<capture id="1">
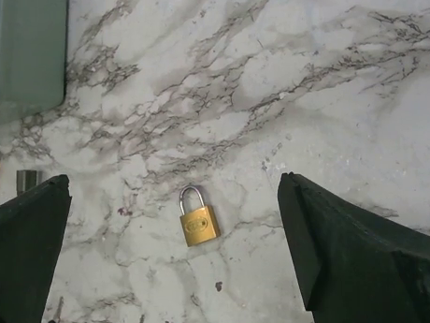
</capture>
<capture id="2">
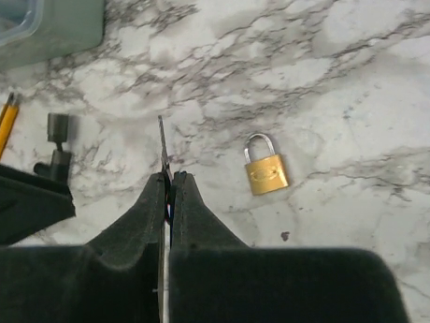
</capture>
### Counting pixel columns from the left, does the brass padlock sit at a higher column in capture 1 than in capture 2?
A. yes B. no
B

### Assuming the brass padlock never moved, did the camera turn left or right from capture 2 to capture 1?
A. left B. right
B

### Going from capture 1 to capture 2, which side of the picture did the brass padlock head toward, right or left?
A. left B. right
B

